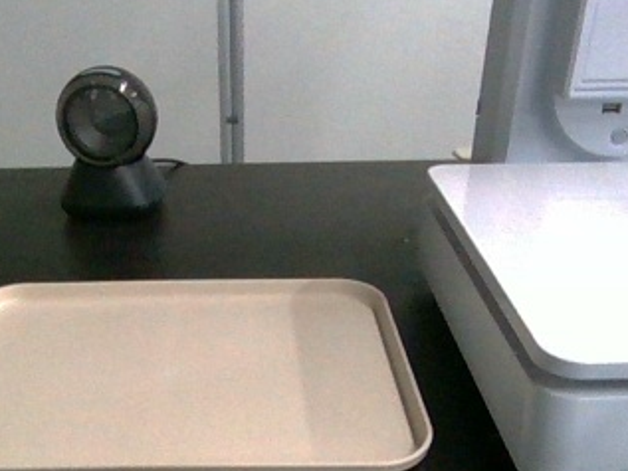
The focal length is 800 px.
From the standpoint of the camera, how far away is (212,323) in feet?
1.82

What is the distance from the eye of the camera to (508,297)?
420mm

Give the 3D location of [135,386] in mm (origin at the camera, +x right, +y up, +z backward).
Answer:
(-111, -94, -484)

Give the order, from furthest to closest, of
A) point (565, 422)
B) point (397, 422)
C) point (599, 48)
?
point (599, 48), point (397, 422), point (565, 422)

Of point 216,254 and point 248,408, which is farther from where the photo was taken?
point 216,254

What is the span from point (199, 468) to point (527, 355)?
174 mm

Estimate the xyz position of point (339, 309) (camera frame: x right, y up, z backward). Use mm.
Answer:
(17, -54, -576)

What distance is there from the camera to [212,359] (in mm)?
514

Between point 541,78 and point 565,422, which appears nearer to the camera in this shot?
point 565,422

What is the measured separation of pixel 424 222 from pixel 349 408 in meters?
0.18

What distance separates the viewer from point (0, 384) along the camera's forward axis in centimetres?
48.0

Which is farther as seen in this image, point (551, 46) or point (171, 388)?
point (551, 46)

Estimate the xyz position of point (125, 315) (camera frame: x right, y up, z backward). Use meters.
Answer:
(-0.137, -0.058, -0.568)

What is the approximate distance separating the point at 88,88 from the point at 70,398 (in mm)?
339

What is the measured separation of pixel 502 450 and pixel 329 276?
9.21 inches

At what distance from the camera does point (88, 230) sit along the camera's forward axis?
71.1 cm

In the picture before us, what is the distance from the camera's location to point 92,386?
0.48 meters

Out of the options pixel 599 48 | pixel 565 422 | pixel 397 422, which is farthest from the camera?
pixel 599 48

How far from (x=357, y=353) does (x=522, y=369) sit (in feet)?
0.49

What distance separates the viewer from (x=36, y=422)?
0.45 m

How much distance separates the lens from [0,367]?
1.641ft

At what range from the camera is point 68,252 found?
67.0cm

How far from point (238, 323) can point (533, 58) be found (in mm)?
319
